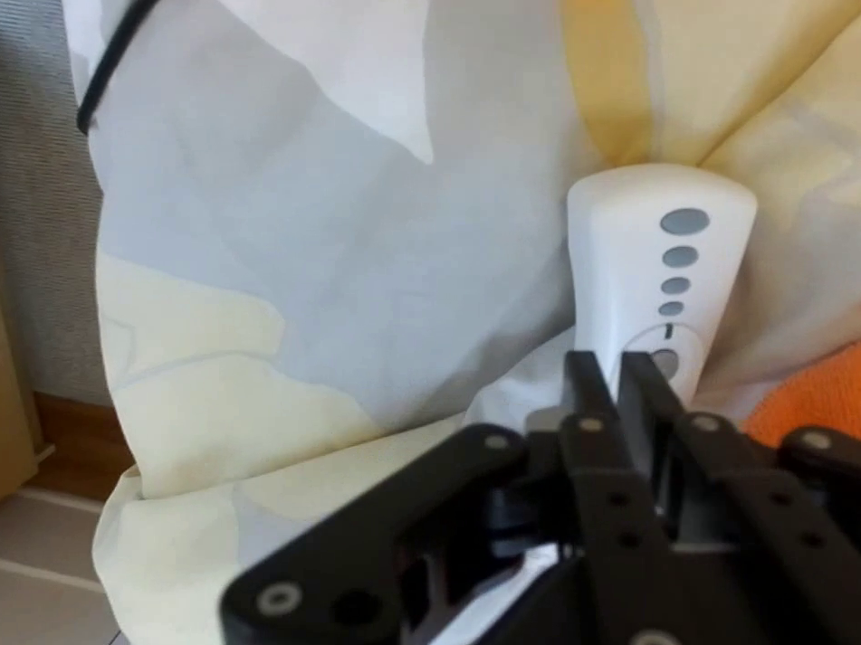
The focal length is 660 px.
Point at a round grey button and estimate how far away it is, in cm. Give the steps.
Position in the image: (686, 220)
Endpoints: (661, 221), (709, 221)
Size in the image = 709 - 661 = 48 px
Real size ≈ 1.5 cm
Depth = focal length · real size / size in the image = 660 · 1.5 / 48 = 20.6 cm
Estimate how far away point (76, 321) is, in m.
1.196
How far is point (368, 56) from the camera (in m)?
0.224
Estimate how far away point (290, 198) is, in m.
0.250
